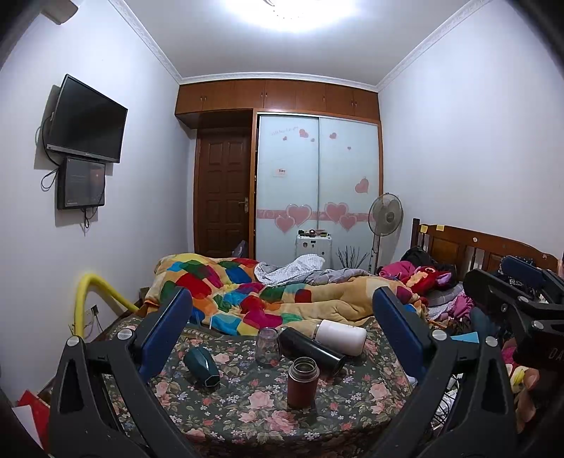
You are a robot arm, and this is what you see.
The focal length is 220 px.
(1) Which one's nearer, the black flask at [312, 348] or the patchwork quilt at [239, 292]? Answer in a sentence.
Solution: In the depth comparison of the black flask at [312, 348] and the patchwork quilt at [239, 292], the closer one is the black flask.
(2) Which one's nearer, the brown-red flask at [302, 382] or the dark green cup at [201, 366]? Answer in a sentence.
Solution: In the depth comparison of the brown-red flask at [302, 382] and the dark green cup at [201, 366], the closer one is the brown-red flask.
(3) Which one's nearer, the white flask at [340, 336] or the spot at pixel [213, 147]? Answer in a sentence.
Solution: In the depth comparison of the white flask at [340, 336] and the spot at pixel [213, 147], the closer one is the white flask at [340, 336].
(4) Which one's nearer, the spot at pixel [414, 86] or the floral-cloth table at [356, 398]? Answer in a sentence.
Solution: In the depth comparison of the spot at pixel [414, 86] and the floral-cloth table at [356, 398], the closer one is the floral-cloth table at [356, 398].
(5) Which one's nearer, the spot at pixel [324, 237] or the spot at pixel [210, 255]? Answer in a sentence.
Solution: In the depth comparison of the spot at pixel [324, 237] and the spot at pixel [210, 255], the closer one is the spot at pixel [324, 237].
